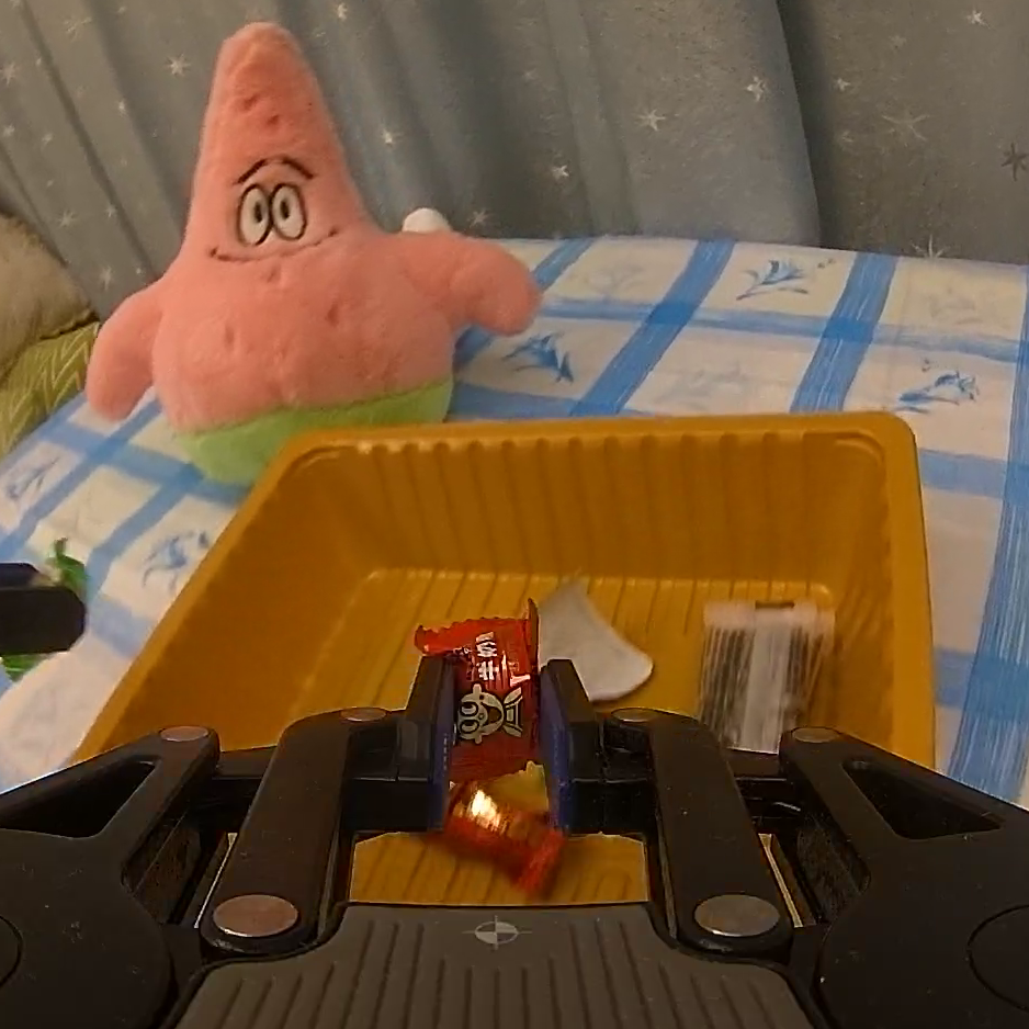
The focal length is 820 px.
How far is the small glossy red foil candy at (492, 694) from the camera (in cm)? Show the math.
Physical size ≈ 2.8 cm
Endpoints: (475, 620), (511, 772)
Size in pixels = sqrt((511 - 475)^2 + (772 - 620)^2) = 156 px
Depth = focal length * physical size / size in pixels = 820 * 2.8 / 156 = 14.7 cm
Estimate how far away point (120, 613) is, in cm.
42.8
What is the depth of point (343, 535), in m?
0.382
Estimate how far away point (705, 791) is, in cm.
7.7
